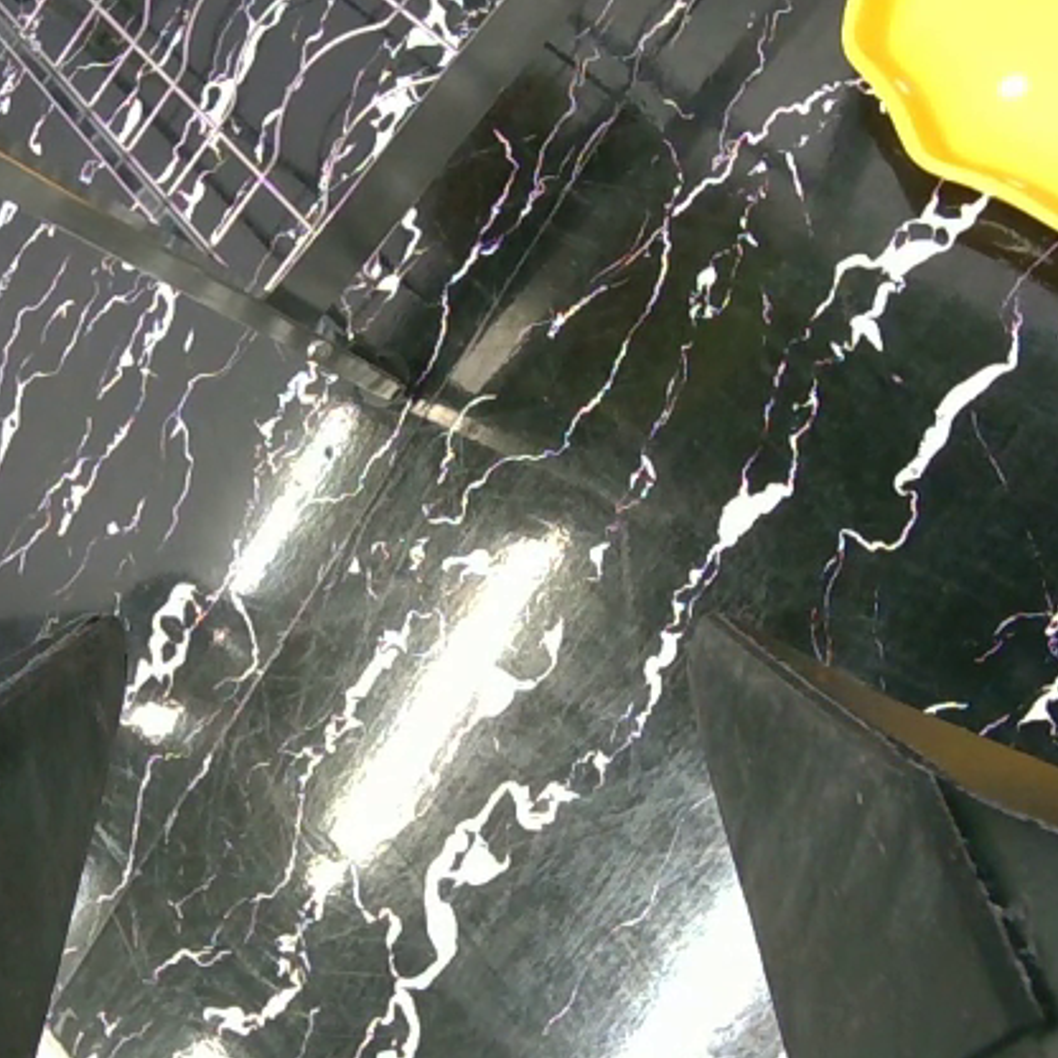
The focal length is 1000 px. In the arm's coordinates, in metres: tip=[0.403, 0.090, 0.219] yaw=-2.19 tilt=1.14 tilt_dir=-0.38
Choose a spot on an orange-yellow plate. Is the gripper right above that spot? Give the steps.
Orange-yellow plate: pixel (1056, 44)
Where the gripper would land: (702, 683)
Offset right in the image ≈ 0.123 m
Offset up in the image ≈ 0.189 m
Image right, in the arm's axes = (cos(yaw), sin(yaw)) = (cos(-2.19), sin(-2.19)) = (-0.580, -0.814)
Image up, in the arm's axes = (-sin(yaw), cos(yaw)) = (0.814, -0.580)
Move = offset right × image right + offset up × image up = 0.123 × (-0.580, -0.814) + 0.189 × (0.814, -0.580) = (0.083, -0.210) m
New position = tip + move = (0.403, 0.090) + (0.083, -0.210) = (0.486, -0.120) m
Distance to move = √(0.083² + (-0.210)²) = 0.226 m
Lined up (within 0.02 m)? 0.226 ≥ 0.02, so no
